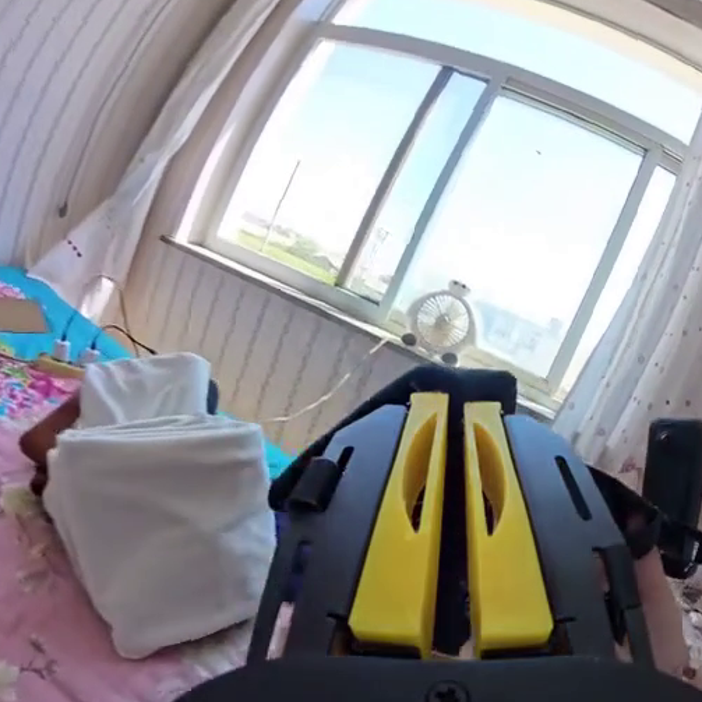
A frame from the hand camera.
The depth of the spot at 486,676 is 1.6 inches.
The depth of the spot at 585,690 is 1.4 inches.
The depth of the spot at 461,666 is 1.7 inches.
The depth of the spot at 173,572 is 19.2 inches.
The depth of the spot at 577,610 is 2.0 inches.
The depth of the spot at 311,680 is 1.8 inches.
